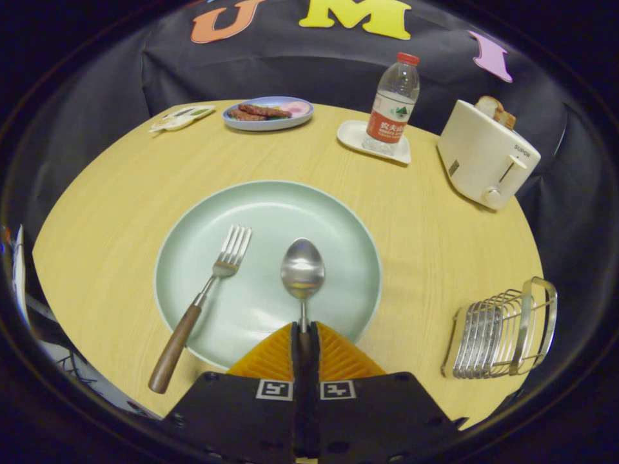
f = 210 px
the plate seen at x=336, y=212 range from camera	20.9 cm
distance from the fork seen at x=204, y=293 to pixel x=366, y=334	14.8 cm
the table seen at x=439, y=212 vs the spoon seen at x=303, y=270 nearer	The spoon
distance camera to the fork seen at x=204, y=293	15.2 cm
